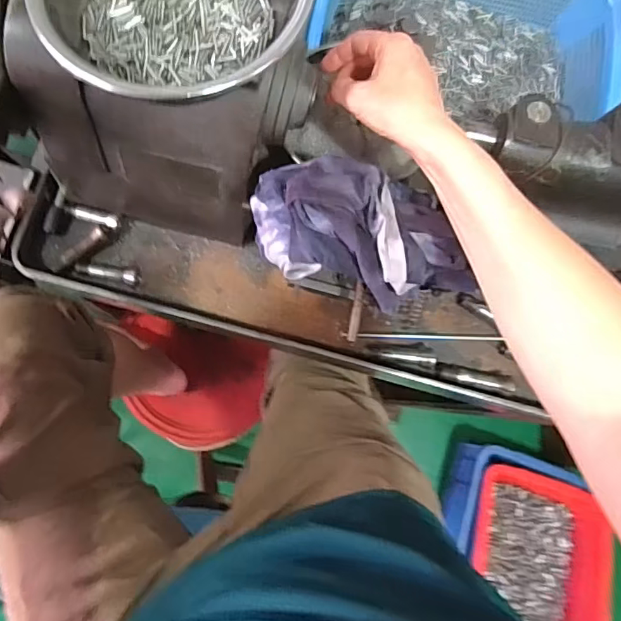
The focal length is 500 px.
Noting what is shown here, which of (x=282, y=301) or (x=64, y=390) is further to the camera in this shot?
(x=282, y=301)

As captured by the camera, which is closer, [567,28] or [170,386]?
[567,28]

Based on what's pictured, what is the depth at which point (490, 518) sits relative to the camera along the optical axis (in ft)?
3.777

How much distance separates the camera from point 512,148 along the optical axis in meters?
0.404

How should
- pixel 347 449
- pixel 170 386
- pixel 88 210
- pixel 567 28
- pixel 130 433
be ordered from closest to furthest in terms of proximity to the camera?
pixel 347 449, pixel 88 210, pixel 567 28, pixel 170 386, pixel 130 433

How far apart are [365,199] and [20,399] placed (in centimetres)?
34.1

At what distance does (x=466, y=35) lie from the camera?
626 mm

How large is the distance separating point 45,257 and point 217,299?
8.67 inches

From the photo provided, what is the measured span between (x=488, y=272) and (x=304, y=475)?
262 mm

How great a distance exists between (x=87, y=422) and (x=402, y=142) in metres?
0.372

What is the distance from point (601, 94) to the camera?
590 mm

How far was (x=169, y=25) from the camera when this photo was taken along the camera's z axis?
32.6 centimetres

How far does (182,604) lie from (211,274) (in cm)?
34.3

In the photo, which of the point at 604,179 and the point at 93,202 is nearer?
the point at 604,179

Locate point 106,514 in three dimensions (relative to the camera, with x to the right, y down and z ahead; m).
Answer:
(-0.173, 0.166, 0.427)

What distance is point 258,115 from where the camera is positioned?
0.371 meters

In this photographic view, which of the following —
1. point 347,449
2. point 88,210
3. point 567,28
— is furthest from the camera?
point 567,28

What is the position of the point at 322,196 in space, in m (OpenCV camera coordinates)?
(0.006, -0.087, 0.372)

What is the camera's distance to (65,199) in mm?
577

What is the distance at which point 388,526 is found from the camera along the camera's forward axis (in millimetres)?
461

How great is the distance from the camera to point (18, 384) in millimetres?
431

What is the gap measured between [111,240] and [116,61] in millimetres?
307

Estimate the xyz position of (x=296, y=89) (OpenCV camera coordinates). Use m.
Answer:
(-0.012, -0.171, 0.369)
